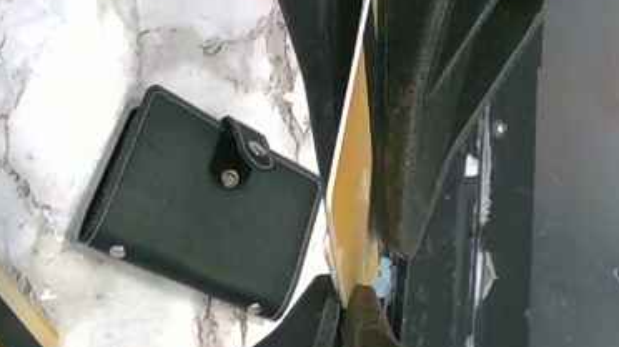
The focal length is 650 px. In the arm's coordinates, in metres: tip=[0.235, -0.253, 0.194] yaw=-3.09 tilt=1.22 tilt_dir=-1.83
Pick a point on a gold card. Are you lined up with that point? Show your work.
Gold card: pixel (353, 254)
Going straight down, the gripper lands at: (95, 336)
Offset right in the picture ≈ -0.010 m, ignoring height (the point only appears right of the landing spot because of the viewpoint)
Offset up in the picture ≈ 0.008 m
Picture right, in the arm's axes = (cos(yaw), sin(yaw)) = (cos(-3.09), sin(-3.09)) = (-0.999, -0.052)
Picture up, in the arm's axes = (-sin(yaw), cos(yaw)) = (0.052, -0.999)
Move = offset right × picture right + offset up × picture up = -0.010 × (-0.999, -0.052) + 0.008 × (0.052, -0.999) = (0.010, -0.007) m
New position = tip + move = (0.235, -0.253) + (0.010, -0.007) = (0.245, -0.260) m
Distance to move = √(0.010² + (-0.007)²) = 0.012 m
Lined up (within 0.02 m)? 0.012 < 0.02, so yes
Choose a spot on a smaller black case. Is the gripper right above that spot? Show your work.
Smaller black case: pixel (198, 205)
Going straight down, the gripper lands at: (95, 336)
Offset right in the picture ≈ 0.035 m
Offset up in the picture ≈ 0.061 m
Picture right, in the arm's axes = (cos(yaw), sin(yaw)) = (cos(-3.09), sin(-3.09)) = (-0.999, -0.052)
Picture up, in the arm's axes = (-sin(yaw), cos(yaw)) = (0.052, -0.999)
Move = offset right × picture right + offset up × picture up = 0.035 × (-0.999, -0.052) + 0.061 × (0.052, -0.999) = (-0.032, -0.063) m
New position = tip + move = (0.235, -0.253) + (-0.032, -0.063) = (0.203, -0.316) m
Distance to move = √((-0.032)² + (-0.063)²) = 0.071 m
Lined up (within 0.02 m)? 0.071 ≥ 0.02, so no
